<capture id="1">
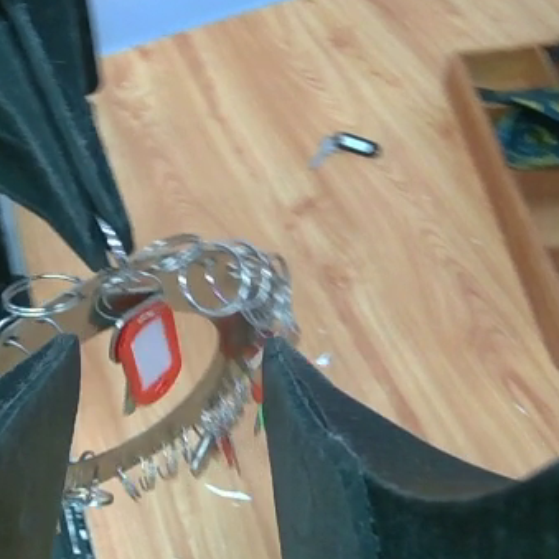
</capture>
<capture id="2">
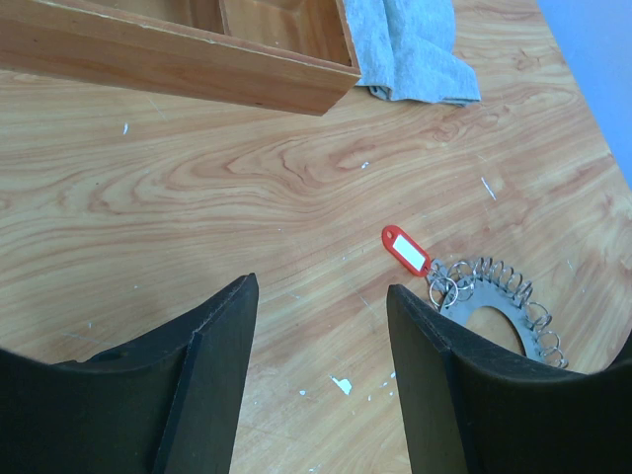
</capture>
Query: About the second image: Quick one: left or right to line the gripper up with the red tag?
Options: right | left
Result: right
